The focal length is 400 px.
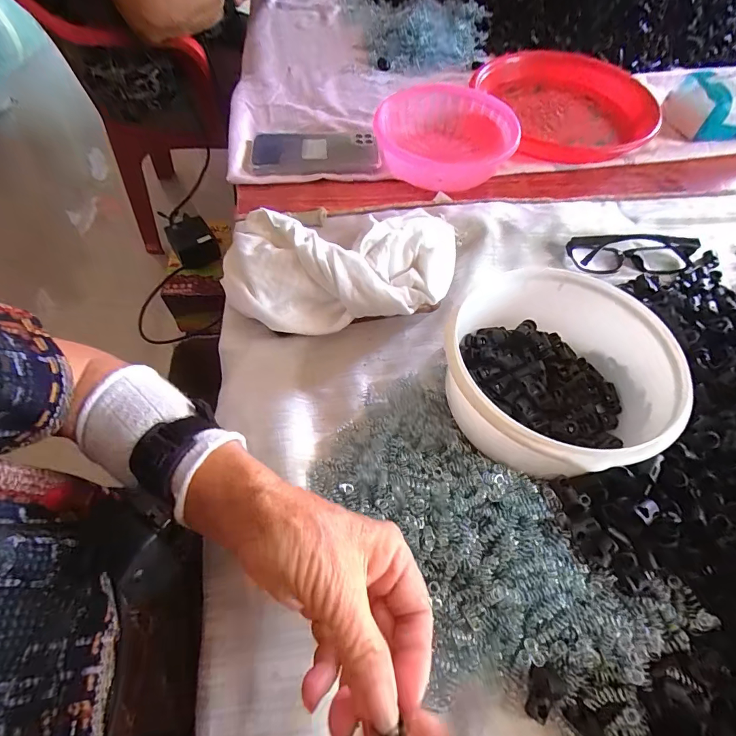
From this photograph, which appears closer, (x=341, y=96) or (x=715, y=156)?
(x=715, y=156)

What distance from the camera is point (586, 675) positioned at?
0.788 ft

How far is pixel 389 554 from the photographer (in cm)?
21.5

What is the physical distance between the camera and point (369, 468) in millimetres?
302

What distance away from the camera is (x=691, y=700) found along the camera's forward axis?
216 millimetres

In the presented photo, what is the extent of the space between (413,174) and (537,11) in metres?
0.518

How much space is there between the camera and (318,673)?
0.203m

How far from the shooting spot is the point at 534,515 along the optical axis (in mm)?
269

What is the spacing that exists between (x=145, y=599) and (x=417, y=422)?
24.2cm

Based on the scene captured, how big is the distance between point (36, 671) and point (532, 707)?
0.284m

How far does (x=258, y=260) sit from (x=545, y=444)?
0.282 m

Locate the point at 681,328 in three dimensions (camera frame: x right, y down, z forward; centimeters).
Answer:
(26.8, -3.4, 34.4)

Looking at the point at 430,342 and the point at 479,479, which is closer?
the point at 479,479

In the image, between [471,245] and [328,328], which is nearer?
[328,328]

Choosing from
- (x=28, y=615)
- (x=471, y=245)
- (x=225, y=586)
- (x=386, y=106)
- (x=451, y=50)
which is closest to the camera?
(x=28, y=615)

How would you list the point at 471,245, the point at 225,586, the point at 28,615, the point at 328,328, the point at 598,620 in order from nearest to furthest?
the point at 28,615
the point at 598,620
the point at 225,586
the point at 328,328
the point at 471,245

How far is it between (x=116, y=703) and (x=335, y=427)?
22.7 cm

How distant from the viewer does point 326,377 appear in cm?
36.0

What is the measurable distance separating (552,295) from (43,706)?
43.3 cm

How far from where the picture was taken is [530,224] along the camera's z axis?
1.446 feet

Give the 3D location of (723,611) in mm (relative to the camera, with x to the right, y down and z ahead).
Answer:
(210, 144, 237)

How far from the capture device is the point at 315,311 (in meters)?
0.363

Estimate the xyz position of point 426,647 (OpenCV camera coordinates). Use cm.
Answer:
(2.9, 14.0, 20.0)
